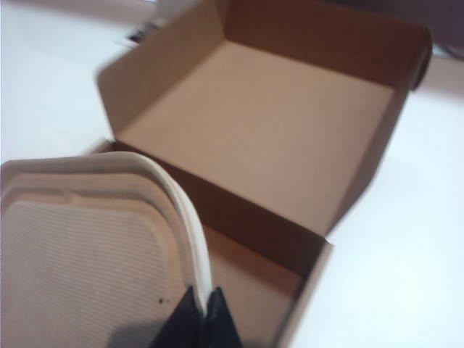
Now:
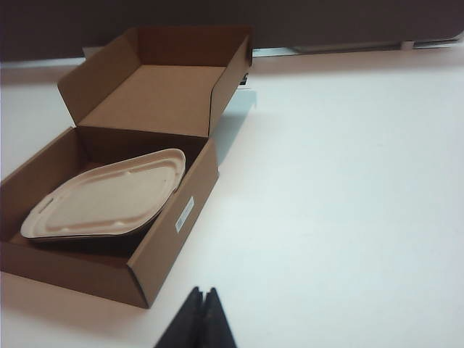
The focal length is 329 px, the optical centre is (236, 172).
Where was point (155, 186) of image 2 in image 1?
hidden
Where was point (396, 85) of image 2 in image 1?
out of view
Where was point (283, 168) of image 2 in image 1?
[424, 297]
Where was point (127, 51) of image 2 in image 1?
[212, 19]
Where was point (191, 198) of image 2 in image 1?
out of view
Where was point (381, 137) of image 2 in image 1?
out of view
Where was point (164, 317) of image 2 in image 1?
out of view
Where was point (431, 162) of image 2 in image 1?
out of view
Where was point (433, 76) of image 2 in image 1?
out of view
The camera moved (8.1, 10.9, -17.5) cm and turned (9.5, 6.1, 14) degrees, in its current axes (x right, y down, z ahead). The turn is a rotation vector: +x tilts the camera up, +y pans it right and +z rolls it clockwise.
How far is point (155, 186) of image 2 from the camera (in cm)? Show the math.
Match in image 1: hidden, so can't triangulate
Estimated depth ≈ 35.0 cm
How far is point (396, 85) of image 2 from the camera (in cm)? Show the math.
Match in image 1: out of view, so can't triangulate
Estimated depth ≈ 57.3 cm
